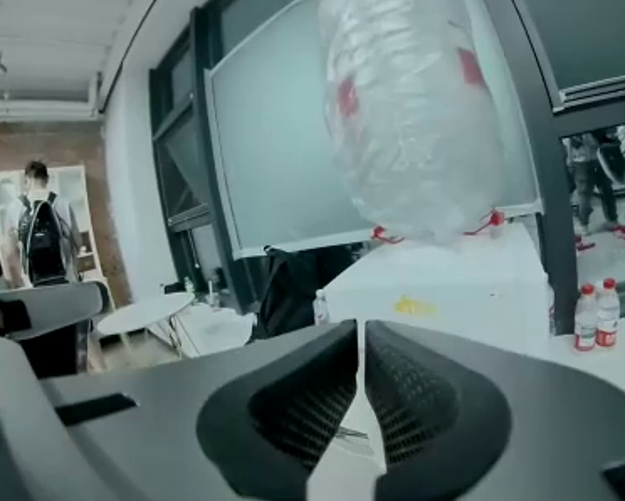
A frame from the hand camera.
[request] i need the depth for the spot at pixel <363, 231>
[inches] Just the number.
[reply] 45.3
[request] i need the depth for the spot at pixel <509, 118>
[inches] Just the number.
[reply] 23.9
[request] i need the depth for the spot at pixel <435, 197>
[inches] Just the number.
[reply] 11.2
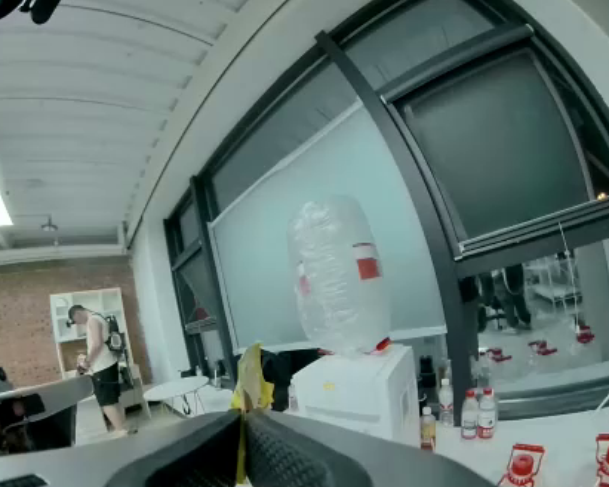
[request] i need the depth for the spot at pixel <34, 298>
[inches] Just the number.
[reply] 71.0
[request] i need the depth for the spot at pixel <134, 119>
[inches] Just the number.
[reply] 68.6
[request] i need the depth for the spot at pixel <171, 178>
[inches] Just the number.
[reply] 91.5
